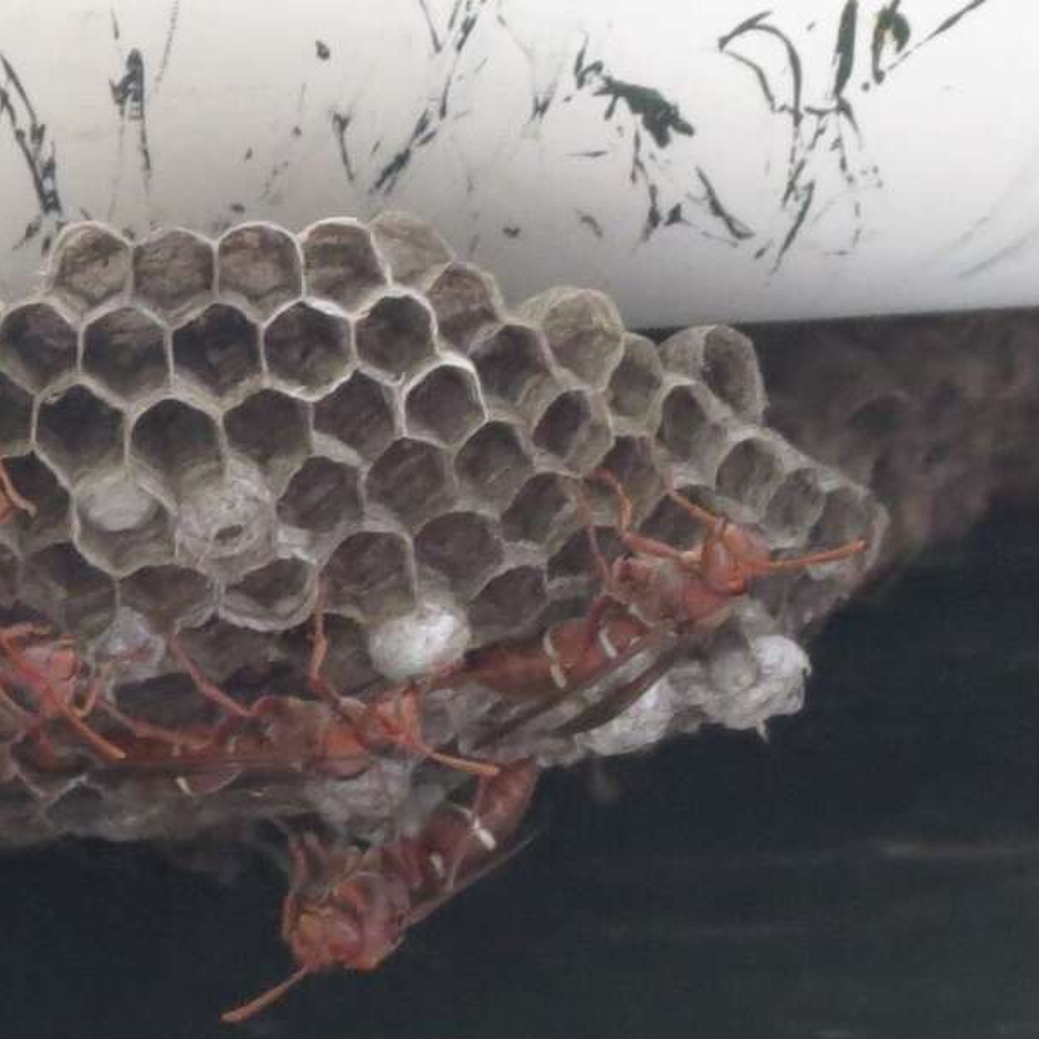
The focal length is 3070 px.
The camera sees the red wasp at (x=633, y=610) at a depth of 190 millimeters.
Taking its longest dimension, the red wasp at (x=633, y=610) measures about 27 millimeters.
